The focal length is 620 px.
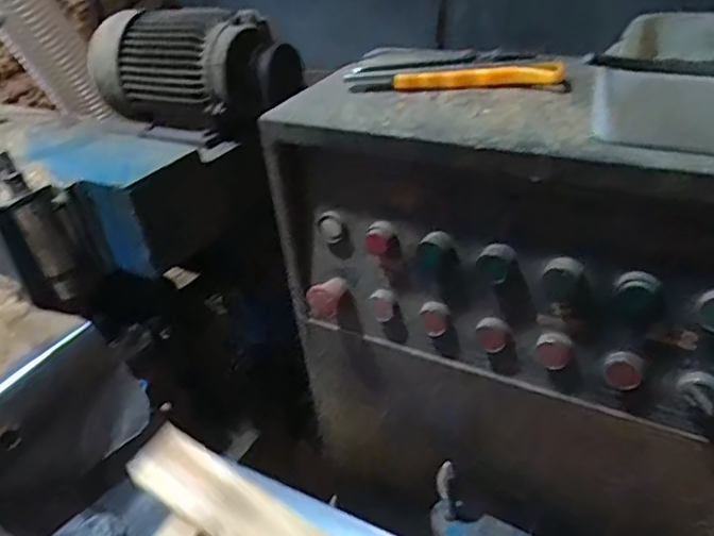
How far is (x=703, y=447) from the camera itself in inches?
19.38

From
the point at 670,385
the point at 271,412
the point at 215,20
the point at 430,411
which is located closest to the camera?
the point at 670,385

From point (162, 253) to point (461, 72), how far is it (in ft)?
2.205

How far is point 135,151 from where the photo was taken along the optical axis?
0.900 meters

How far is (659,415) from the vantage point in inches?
19.60

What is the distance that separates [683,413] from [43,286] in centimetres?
73.4

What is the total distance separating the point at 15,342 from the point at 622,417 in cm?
67.2

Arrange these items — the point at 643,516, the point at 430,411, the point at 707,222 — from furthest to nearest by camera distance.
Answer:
the point at 430,411 → the point at 643,516 → the point at 707,222

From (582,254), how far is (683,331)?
9.0 cm

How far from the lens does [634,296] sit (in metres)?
0.453

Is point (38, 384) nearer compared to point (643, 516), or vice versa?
point (643, 516)

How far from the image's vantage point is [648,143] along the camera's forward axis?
405mm

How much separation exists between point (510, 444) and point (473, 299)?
0.163m

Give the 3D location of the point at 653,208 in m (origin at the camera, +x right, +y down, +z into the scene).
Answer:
(0.202, -0.040, 0.419)

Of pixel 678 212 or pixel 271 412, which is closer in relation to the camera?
pixel 678 212

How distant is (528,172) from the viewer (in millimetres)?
445

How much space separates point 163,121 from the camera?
95.7 cm

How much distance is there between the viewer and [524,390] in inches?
21.98

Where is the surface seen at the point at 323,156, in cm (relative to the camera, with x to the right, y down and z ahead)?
(-2.9, -9.6, 53.5)

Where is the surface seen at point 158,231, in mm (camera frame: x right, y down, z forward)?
(-332, -61, 1032)

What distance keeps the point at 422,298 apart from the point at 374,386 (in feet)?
0.455

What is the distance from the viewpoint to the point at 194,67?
88.1 centimetres
